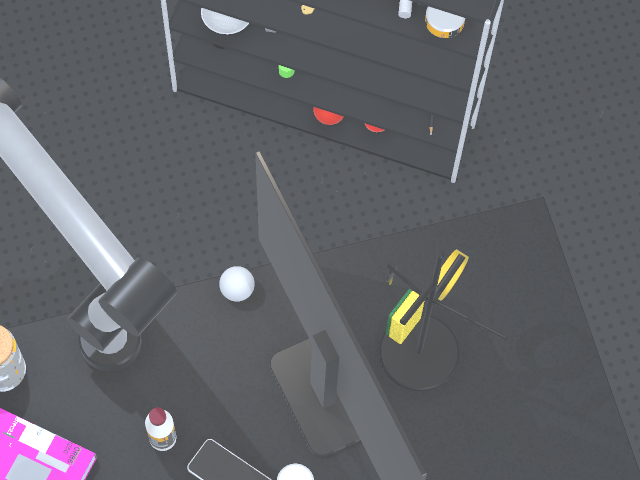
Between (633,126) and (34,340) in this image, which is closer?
(34,340)

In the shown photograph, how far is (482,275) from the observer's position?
3.269 meters

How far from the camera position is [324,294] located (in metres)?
2.801

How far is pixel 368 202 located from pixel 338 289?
0.960m

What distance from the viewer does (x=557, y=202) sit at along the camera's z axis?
420.0 centimetres

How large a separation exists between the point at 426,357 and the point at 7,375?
2.545ft

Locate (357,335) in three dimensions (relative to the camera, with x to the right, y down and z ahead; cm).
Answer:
(7.1, 18.1, 321.8)

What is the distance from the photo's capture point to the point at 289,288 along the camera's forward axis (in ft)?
10.213

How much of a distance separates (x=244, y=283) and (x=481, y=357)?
469 millimetres

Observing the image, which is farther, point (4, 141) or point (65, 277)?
point (65, 277)

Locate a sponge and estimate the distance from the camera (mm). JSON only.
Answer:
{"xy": [399, 313], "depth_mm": 2843}

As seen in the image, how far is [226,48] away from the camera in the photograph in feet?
13.646

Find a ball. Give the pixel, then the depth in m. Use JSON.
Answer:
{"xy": [236, 283], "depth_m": 3.184}

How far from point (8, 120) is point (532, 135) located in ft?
5.555

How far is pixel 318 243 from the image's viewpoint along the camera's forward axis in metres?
4.147

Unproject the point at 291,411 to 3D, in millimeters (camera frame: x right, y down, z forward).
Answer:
(-53, 319, 3153)

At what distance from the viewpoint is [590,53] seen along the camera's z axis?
4.362 metres

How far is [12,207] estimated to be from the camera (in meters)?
4.169

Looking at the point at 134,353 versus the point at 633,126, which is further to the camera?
the point at 633,126
